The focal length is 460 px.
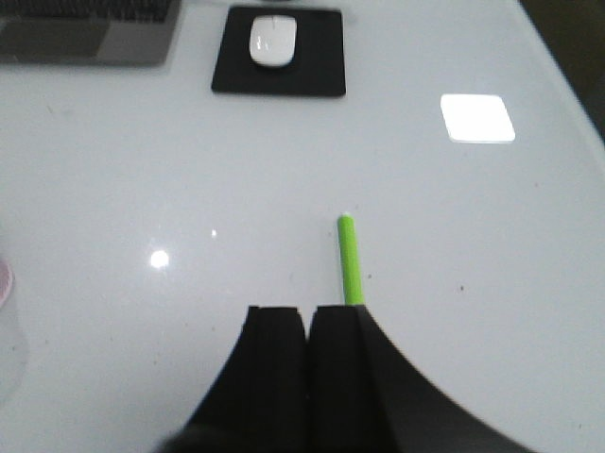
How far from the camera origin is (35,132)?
1.660ft

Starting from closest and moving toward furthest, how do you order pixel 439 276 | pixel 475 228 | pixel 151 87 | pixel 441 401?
1. pixel 441 401
2. pixel 439 276
3. pixel 475 228
4. pixel 151 87

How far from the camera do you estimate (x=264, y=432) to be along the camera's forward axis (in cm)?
7.4

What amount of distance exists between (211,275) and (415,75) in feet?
1.192

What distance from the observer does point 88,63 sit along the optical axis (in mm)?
570

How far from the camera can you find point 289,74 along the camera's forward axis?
0.576 metres

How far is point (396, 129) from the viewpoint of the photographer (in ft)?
1.727

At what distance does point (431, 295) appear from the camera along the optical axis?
1.327ft

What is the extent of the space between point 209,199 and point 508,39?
475 mm

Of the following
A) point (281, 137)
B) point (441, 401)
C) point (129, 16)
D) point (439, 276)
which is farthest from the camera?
point (129, 16)

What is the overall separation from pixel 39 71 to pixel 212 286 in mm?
369

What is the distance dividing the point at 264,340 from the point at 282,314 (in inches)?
0.48

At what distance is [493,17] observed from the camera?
67.8 cm

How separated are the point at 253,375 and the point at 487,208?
0.424m

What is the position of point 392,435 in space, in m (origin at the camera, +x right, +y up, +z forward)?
(0.014, -0.034, 0.072)

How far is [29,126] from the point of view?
20.09 inches

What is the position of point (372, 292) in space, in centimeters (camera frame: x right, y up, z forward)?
(6.4, -6.7, 40.4)

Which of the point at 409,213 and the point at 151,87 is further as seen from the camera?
the point at 151,87

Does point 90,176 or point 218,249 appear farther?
point 90,176

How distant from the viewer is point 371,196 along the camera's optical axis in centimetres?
46.7

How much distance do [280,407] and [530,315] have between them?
379mm

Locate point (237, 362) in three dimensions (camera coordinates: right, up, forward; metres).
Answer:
(-0.012, -0.029, 0.093)

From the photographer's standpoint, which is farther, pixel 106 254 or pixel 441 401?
pixel 106 254
